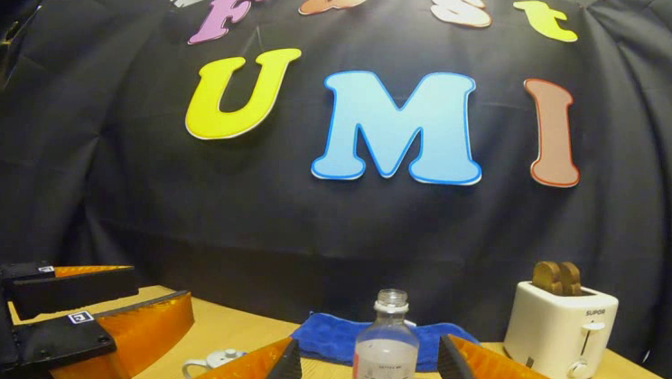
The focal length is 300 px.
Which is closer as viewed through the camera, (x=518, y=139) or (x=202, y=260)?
(x=518, y=139)

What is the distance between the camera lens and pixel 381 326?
22.3 centimetres

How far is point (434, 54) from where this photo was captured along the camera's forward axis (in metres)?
0.640

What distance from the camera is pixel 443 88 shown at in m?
0.613

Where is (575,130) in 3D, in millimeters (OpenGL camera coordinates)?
(606, 197, -535)

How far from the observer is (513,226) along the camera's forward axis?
1.708 feet

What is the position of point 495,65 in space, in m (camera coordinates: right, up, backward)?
(0.401, 0.384, -0.605)

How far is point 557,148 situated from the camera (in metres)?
0.537

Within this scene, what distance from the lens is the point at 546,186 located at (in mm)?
525

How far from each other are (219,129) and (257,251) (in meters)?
0.352

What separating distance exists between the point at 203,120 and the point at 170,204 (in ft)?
0.858

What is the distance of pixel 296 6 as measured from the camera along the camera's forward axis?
771 mm

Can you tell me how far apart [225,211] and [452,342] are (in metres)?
0.614

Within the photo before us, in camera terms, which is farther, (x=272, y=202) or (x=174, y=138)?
(x=174, y=138)

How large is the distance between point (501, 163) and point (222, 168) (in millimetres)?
645

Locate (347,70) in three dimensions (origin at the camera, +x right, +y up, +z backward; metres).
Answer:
(0.021, 0.343, -0.669)

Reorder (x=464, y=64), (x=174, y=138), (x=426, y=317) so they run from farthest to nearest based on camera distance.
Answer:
(x=174, y=138) > (x=464, y=64) > (x=426, y=317)

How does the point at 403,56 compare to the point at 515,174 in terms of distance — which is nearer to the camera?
the point at 515,174

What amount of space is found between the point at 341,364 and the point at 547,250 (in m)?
0.510

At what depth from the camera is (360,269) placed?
564 millimetres

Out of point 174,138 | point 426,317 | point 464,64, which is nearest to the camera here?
point 426,317

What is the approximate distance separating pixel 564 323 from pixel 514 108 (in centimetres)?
54.8

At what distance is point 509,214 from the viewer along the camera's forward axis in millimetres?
527
